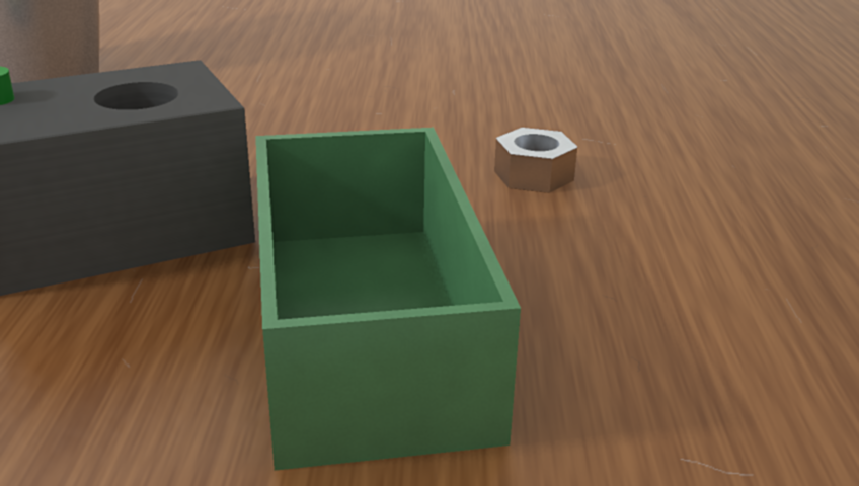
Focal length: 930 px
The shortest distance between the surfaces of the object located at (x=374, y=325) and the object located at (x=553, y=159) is 5.7 centimetres.
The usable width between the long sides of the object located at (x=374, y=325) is 5.9 centimetres.
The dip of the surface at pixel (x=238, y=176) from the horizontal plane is 90 deg.
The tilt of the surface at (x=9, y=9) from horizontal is 83 deg.
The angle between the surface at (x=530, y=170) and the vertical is 0 deg.
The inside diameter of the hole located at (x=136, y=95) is 3.1 centimetres.
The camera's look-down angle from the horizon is 29 deg.
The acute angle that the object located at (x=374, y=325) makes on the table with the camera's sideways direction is 80 deg.
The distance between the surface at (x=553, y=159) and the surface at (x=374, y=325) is 18.9 centimetres.
